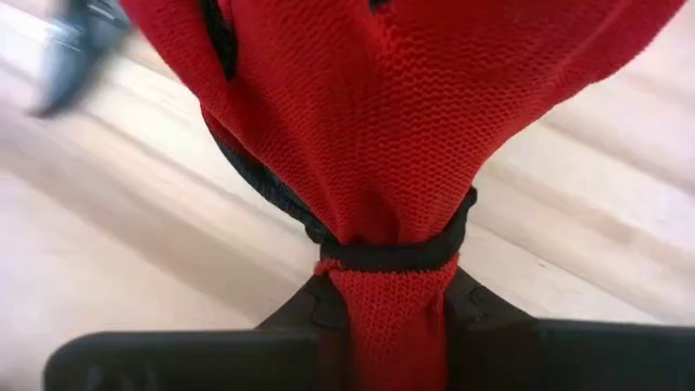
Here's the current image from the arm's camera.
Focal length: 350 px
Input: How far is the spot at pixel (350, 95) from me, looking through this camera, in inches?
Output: Roughly 2.2 inches.
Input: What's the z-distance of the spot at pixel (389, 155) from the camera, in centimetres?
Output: Roughly 6.0 centimetres from the viewpoint.
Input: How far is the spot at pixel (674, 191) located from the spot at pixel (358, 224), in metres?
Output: About 0.154 metres apart.
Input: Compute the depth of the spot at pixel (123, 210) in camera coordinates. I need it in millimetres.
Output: Roughly 188 millimetres from the viewpoint.
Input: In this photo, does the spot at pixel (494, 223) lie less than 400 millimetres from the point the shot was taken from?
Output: yes
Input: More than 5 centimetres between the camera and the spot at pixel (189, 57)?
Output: yes
